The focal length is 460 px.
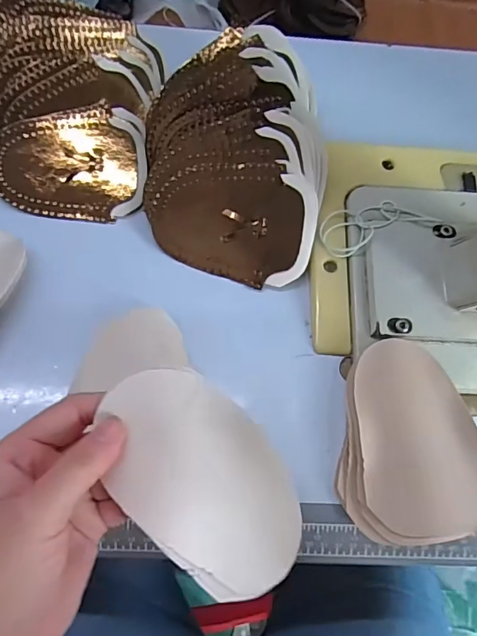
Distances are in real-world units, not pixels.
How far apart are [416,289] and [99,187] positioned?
278mm

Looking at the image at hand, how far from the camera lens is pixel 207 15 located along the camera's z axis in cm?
65.4

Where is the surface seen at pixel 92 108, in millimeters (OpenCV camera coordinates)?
(-129, -185, 408)

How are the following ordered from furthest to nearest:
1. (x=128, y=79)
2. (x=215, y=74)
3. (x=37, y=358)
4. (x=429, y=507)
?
1. (x=128, y=79)
2. (x=215, y=74)
3. (x=37, y=358)
4. (x=429, y=507)

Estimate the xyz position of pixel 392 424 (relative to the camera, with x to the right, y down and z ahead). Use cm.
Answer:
(10.7, 7.5, 32.2)

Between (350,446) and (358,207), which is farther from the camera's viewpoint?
(358,207)

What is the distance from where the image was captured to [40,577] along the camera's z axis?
0.605ft

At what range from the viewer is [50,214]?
0.39 metres

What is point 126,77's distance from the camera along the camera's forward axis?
0.42 meters

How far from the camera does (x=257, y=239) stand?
374mm

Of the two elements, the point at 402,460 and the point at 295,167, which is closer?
the point at 402,460

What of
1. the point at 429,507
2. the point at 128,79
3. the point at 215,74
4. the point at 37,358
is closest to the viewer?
the point at 429,507

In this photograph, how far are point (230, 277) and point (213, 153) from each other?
10.0cm

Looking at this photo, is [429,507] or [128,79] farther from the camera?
[128,79]

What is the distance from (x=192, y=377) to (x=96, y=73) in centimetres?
32.2

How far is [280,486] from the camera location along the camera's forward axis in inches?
9.90

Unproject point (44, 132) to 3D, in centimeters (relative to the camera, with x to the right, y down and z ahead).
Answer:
(-16.7, -16.0, 39.7)

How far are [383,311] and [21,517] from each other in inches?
11.02

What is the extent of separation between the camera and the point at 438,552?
319 mm

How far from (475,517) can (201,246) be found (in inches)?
10.91

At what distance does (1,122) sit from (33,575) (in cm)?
36.1

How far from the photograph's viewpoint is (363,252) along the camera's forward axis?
0.38m

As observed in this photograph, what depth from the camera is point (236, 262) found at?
0.38 m
